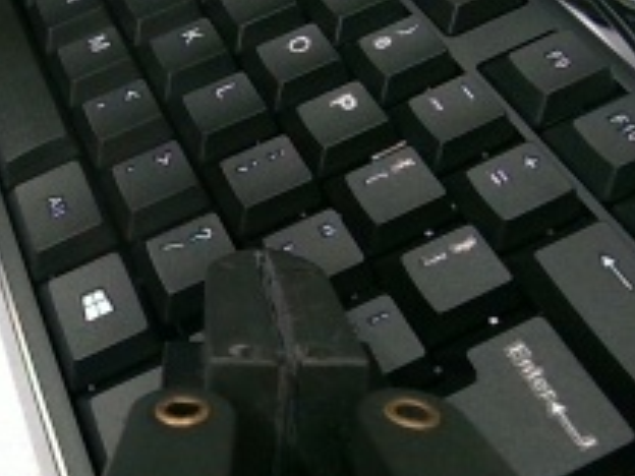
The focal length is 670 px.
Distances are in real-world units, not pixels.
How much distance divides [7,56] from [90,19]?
0.069 ft

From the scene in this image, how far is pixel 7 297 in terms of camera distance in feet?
0.390

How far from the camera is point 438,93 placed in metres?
0.135

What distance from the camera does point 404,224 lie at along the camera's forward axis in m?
0.122

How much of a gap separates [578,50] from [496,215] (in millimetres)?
41

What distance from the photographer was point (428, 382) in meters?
0.110

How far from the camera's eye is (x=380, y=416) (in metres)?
0.068

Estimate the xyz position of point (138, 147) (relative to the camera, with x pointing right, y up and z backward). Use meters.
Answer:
(-0.036, 0.018, -0.130)

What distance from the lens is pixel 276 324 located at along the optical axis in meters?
0.076

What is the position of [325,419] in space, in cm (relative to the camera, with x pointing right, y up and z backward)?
(0.1, -1.9, -7.2)

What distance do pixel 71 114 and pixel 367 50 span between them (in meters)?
0.065

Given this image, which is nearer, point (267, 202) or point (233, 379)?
point (233, 379)

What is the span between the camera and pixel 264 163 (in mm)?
127

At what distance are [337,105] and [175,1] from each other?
0.049 m

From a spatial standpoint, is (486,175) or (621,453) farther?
(486,175)

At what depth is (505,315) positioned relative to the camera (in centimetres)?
11.6

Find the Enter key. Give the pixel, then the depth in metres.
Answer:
(563,395), 0.106 metres

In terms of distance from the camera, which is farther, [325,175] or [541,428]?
[325,175]
